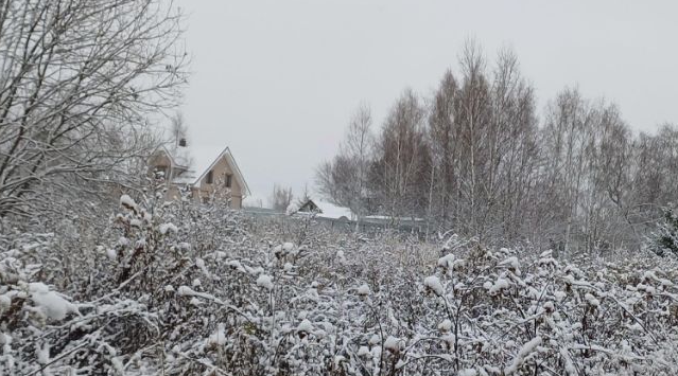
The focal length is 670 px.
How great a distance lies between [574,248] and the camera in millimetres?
21799

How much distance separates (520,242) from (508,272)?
41.0 ft

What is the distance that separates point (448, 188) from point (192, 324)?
20.7 meters

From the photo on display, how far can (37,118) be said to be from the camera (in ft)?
34.1

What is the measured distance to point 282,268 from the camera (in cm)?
423

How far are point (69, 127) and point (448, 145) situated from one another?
41.9 feet

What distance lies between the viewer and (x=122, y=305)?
3.69 metres

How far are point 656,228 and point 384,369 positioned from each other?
868 inches

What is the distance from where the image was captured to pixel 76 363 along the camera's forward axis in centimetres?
437

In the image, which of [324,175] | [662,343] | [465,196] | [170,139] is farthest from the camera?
[324,175]

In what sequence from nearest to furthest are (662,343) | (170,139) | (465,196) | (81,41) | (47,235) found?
(662,343), (47,235), (81,41), (170,139), (465,196)

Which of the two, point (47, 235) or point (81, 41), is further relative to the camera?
point (81, 41)

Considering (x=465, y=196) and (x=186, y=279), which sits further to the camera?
(x=465, y=196)

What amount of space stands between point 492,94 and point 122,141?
1072 cm

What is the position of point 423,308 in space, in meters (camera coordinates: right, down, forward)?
(0.82, 1.11, 6.31)

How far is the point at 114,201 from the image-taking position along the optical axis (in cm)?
1097

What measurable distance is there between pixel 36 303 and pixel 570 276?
106 inches

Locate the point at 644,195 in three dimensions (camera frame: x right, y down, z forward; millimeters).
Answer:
(16030, 445, 33268)

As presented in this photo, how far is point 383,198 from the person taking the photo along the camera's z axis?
36032 mm

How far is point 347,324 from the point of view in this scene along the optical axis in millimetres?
5200

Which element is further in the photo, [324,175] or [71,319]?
[324,175]

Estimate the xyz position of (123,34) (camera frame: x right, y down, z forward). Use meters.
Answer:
(-3.27, -2.42, 10.73)

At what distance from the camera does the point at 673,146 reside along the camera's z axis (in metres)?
39.8
